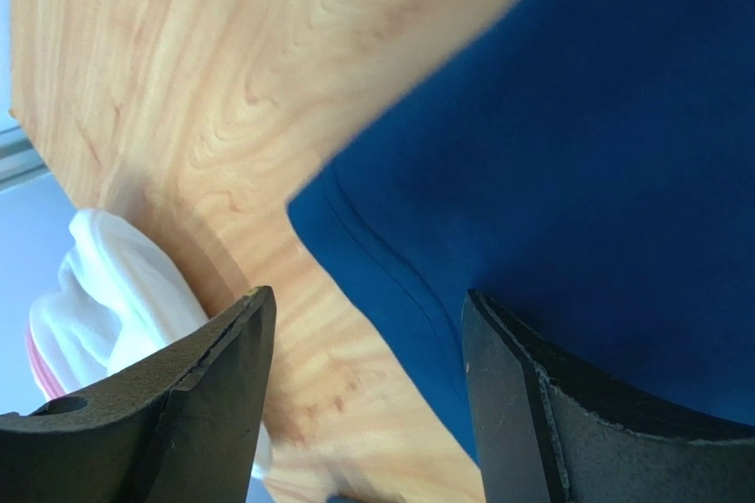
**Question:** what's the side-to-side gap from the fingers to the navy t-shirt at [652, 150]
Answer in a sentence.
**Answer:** I need to move sideways to line up with the navy t-shirt at [652, 150], and the move is 5.4cm right.

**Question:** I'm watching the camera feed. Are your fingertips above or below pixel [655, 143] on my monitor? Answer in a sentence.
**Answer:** The fingertips appear below pixel [655, 143] in the picture.

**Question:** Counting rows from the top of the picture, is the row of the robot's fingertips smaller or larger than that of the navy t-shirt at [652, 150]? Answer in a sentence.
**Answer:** The row number is larger for the robot's fingertips.

